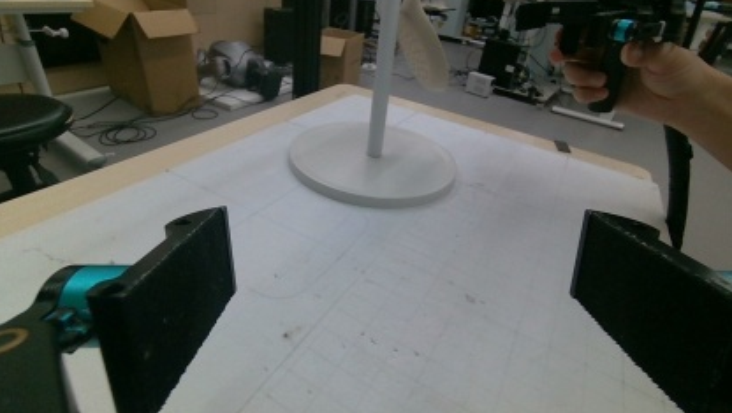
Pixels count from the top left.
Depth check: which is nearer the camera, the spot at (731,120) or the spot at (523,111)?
the spot at (731,120)
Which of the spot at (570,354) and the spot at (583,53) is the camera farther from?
the spot at (583,53)
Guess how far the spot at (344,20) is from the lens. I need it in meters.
approx. 3.22 meters
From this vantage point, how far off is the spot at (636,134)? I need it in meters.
approx. 2.62 meters
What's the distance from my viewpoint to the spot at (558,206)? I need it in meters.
approx. 0.45 meters
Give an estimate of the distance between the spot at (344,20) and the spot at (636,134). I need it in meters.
approx. 2.40 meters
